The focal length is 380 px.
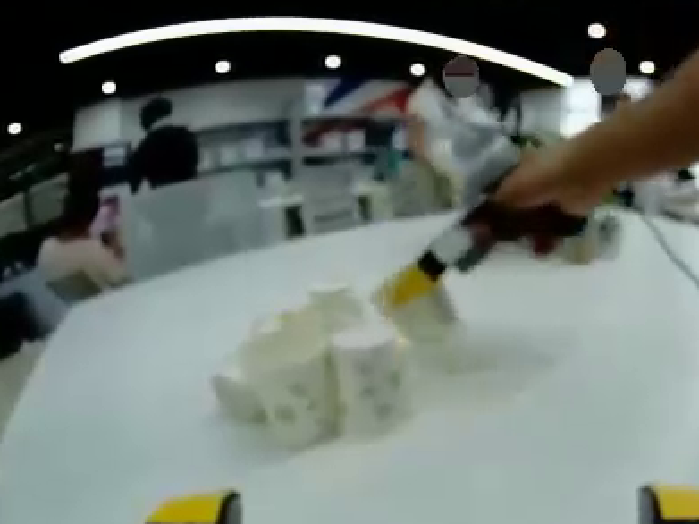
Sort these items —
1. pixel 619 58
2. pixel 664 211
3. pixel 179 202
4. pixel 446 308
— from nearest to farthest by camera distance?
pixel 446 308 → pixel 179 202 → pixel 664 211 → pixel 619 58

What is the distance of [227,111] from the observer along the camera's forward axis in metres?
4.764

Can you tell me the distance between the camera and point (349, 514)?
21.5cm

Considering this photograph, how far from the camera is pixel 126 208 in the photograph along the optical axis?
3.410 ft

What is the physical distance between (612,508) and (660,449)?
8.5cm

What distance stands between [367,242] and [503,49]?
5.265 metres

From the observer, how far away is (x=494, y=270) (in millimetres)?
711

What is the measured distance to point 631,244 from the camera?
893 millimetres

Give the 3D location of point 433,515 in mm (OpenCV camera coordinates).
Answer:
(49, 163, 203)

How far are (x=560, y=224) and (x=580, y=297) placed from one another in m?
0.297

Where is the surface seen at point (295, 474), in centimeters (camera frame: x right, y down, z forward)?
(-4.7, 15.9, 25.9)

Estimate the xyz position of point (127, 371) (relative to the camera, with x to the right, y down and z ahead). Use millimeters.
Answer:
(-328, 135, 468)

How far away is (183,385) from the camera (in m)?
0.416

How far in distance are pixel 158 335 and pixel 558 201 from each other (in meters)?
0.610

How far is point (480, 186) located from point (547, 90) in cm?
626.5

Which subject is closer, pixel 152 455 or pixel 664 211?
pixel 152 455

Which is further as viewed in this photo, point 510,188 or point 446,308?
point 446,308

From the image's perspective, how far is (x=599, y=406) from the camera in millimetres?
274

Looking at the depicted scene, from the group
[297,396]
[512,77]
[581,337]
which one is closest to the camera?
[297,396]

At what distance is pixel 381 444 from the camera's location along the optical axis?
0.926 ft

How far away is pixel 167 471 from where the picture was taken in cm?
27.1

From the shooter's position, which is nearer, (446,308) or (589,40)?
(446,308)

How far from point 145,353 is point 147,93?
5083 millimetres
